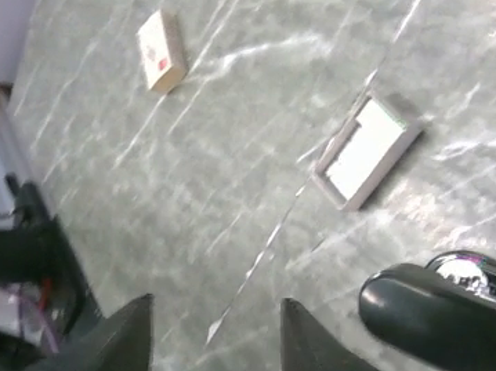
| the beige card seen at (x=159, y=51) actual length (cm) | 6 |
